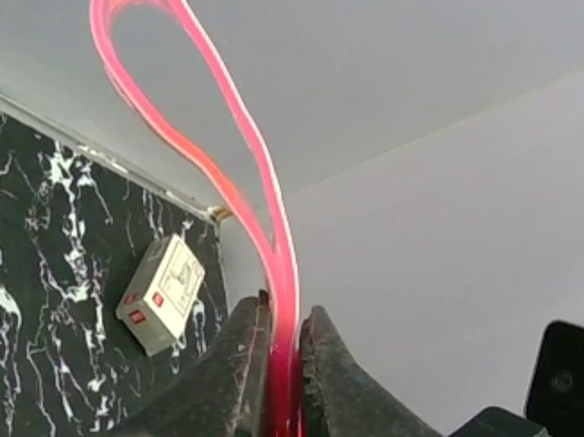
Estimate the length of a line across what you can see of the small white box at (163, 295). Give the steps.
Physical span ~ 6.1 cm
Opposite edges: (133, 279), (190, 310)
Span in pixels = sqrt((190 - 133)**2 + (310 - 279)**2) = 65 px
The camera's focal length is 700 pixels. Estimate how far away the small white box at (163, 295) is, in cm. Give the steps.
Depth = focal length * physical span / span in pixels = 700 * 6.1 / 65 = 65.7 cm
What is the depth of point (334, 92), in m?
0.730
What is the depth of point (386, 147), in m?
0.836
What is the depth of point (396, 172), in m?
0.827
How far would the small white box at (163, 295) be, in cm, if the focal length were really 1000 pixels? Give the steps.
Depth = focal length * physical span / span in pixels = 1000 * 6.1 / 65 = 93.8 cm
